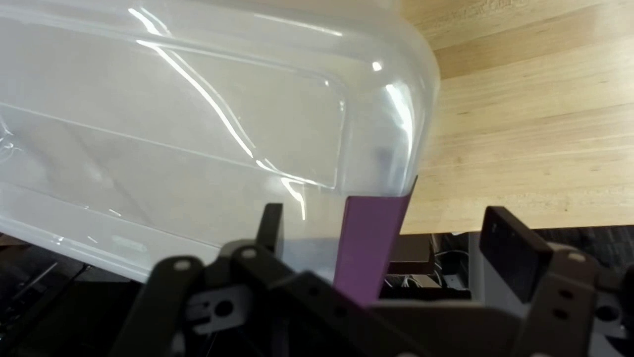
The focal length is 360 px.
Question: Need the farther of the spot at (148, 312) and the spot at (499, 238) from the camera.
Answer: The spot at (499, 238)

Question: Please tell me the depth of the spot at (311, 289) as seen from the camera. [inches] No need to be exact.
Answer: 4 inches

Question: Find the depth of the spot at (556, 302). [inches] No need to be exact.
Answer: 3 inches

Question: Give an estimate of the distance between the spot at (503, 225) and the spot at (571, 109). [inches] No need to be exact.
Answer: 8 inches

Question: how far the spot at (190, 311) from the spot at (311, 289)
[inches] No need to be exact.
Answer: 1 inch

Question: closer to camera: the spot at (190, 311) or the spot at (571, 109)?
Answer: The spot at (190, 311)

